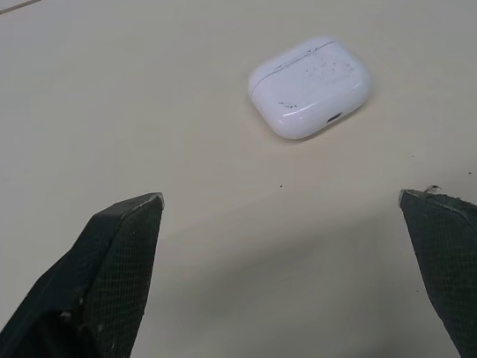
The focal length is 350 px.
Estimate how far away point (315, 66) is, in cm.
16.0
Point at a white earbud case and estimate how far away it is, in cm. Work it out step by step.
Location: (316, 83)
Edge pixels: (260, 113), (358, 60)
Size in the image = sqrt((358 - 260)^2 + (113 - 60)^2) = 111 px
Real size ≈ 5.0 cm
Depth = focal length * real size / size in the image = 350 * 5.0 / 111 = 15.8 cm
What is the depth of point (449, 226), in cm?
7.6
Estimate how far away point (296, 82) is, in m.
0.16
